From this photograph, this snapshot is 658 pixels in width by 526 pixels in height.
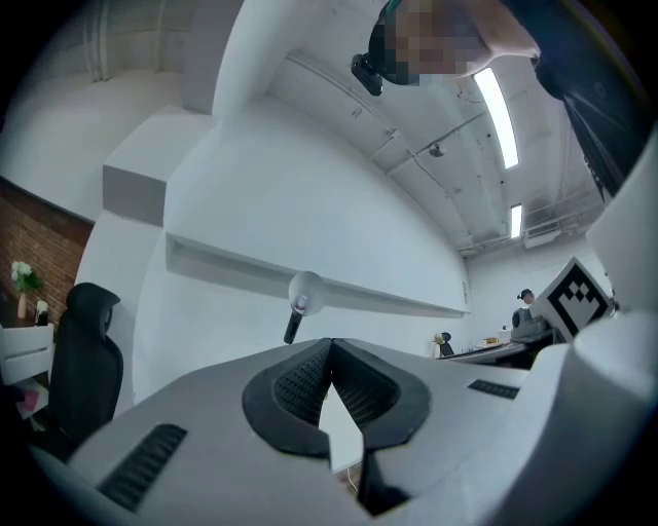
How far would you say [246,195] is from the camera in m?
0.76

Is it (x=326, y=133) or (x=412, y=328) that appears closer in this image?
(x=326, y=133)

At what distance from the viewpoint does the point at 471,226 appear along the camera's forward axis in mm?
2651

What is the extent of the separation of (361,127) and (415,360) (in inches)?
78.87

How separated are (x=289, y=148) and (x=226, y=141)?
465 mm

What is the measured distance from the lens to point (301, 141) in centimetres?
112.3

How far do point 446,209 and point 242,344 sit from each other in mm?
3171

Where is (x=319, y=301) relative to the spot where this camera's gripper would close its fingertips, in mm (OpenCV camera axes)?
(-50, 94, 462)

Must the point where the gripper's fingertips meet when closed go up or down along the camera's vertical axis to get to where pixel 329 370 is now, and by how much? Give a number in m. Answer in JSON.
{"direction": "down", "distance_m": 0.026}

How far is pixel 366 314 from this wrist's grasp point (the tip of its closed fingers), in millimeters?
1245

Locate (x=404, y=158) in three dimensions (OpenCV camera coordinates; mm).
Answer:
(907, -1274, 1587)

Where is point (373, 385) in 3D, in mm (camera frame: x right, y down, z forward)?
(23, 66, 68)

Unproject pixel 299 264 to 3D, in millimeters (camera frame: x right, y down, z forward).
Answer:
(-171, 12, 850)

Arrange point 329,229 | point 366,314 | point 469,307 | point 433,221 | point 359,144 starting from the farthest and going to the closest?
point 469,307 > point 433,221 > point 359,144 > point 366,314 > point 329,229

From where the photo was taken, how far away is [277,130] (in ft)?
3.29

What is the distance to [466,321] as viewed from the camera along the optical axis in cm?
305.5

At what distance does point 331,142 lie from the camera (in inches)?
53.42

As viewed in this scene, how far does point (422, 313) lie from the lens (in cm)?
180.8

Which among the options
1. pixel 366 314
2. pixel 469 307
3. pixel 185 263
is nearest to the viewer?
pixel 185 263

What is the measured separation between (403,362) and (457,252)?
175.08 inches

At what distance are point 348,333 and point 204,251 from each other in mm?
1080

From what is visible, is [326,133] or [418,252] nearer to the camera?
[326,133]

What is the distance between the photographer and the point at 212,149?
0.65 m

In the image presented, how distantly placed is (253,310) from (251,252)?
1.082 ft

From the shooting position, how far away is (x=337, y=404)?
0.87 meters

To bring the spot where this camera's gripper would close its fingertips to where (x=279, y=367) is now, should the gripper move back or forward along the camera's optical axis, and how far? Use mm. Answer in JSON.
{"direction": "back", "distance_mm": 39}

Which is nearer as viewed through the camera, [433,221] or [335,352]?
[335,352]
